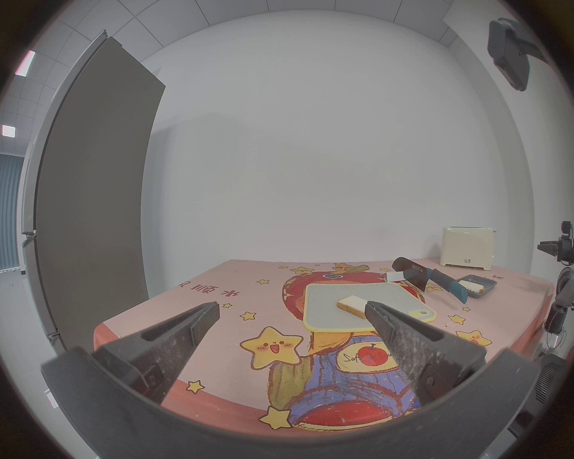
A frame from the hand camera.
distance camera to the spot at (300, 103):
66 centimeters
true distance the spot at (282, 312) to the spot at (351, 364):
17 centimeters
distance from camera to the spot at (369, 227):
66 centimeters
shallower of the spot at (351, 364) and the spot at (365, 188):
the spot at (351, 364)
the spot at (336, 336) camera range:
21 centimeters
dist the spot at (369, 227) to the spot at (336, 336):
57 centimeters
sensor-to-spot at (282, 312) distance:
29 centimeters
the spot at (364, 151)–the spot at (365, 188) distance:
18 centimeters
